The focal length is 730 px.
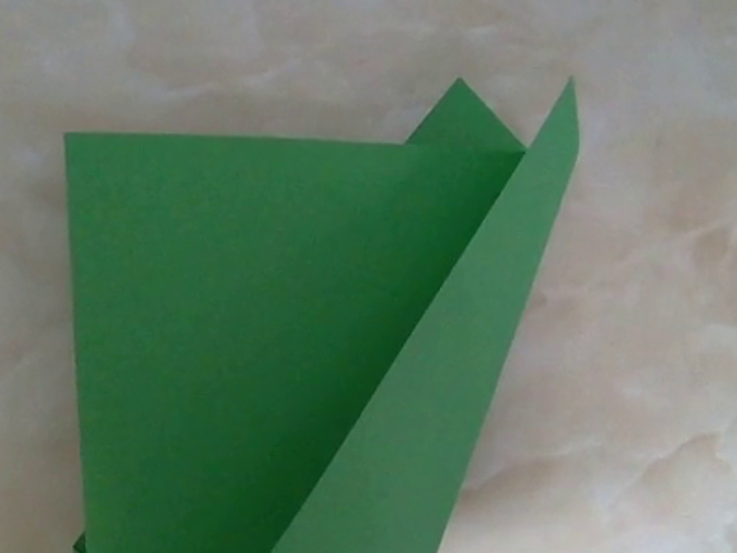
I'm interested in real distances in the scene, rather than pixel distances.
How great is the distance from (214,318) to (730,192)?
0.104 m

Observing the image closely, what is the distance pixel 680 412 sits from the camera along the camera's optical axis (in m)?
0.144

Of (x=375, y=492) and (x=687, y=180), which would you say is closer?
(x=375, y=492)

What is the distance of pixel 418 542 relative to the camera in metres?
0.105

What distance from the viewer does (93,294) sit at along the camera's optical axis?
0.327 feet

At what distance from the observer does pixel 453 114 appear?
0.415ft

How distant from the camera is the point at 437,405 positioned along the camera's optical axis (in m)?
0.104

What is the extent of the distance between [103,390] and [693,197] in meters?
0.113

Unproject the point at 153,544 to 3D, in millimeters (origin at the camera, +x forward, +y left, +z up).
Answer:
(99, 31, -38)

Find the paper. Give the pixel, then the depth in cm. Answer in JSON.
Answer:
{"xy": [264, 377], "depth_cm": 10.6}

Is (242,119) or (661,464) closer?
(242,119)

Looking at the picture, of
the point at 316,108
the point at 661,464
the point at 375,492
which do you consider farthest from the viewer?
the point at 661,464

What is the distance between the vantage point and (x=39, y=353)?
0.104 m

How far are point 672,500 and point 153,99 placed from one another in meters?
0.121

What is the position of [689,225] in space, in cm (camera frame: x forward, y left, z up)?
(14.4, -6.1, 0.9)

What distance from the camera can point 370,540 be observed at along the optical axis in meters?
0.098

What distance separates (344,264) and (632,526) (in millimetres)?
81

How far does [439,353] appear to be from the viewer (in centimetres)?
10.4
